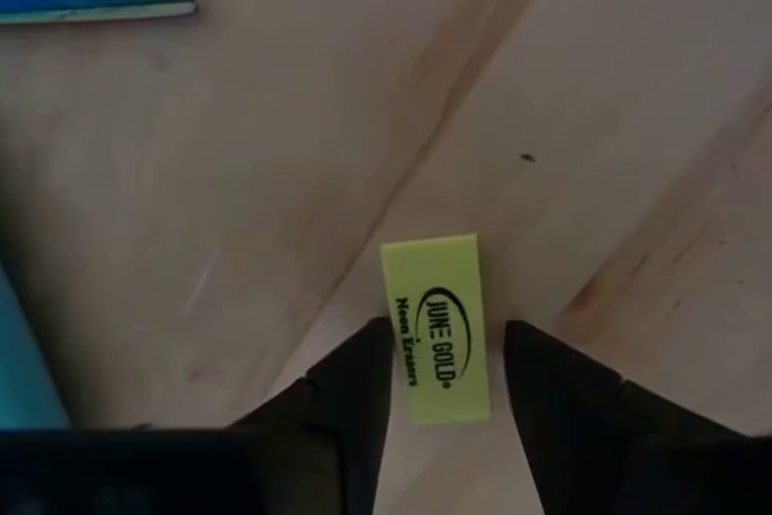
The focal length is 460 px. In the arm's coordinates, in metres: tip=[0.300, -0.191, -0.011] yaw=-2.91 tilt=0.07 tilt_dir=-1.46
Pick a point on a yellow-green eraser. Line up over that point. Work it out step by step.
Yellow-green eraser: at (436, 332)
Going straight down, the gripper lands at: (454, 342)
Error right in the image ~ -0.004 m
Error up in the image ~ 0.004 m
Image right, in the arm's axes = (cos(yaw), sin(yaw)) = (cos(-2.91), sin(-2.91)) = (-0.973, -0.230)
Image up, in the arm's axes = (-sin(yaw), cos(yaw)) = (0.230, -0.973)
Move = error right * image right + error up * image up = -0.004 * (-0.973, -0.230) + 0.004 * (0.230, -0.973) = (0.005, -0.003) m
Goal = tip + move = (0.300, -0.191) + (0.005, -0.003) = (0.305, -0.194) m
Length of the move = sqrt(0.005**2 + (-0.003)**2) = 0.006 m
Lined up before the move (within 0.02 m)? 0.006 < 0.02, so yes
